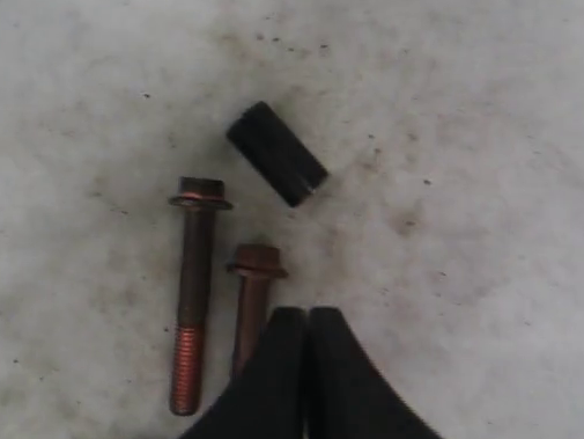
Tell me: the point at [357, 414] or the sleeve near [278, 154], which is nearer the camera?
Answer:
point at [357, 414]
Taking depth into account, what's the distance between the point at [209, 80] and the sleeve near [278, 154], in millimetres?
Answer:
39
How far away from the viewer does the point at [496, 382] sit, in millimetres?
Answer:
209
What is the depth value of the point at [522, 416], in millimetres?
Answer:
210
distance from the point at [496, 382] to the point at [163, 436], in millimetres?
Answer:
116
